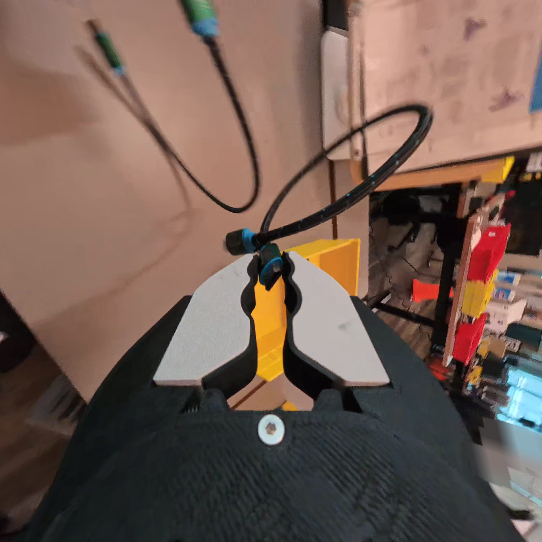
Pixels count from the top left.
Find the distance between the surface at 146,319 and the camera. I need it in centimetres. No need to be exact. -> It's about 35 cm away.
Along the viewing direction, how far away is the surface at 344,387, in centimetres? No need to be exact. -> 6 cm or so.
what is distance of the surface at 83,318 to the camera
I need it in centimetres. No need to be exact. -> Roughly 30 cm from the viewpoint.
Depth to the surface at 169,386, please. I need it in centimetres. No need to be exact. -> About 6 cm from the camera.
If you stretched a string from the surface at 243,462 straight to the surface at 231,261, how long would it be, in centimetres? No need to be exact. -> roughly 39 cm
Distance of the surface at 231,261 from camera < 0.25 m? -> no
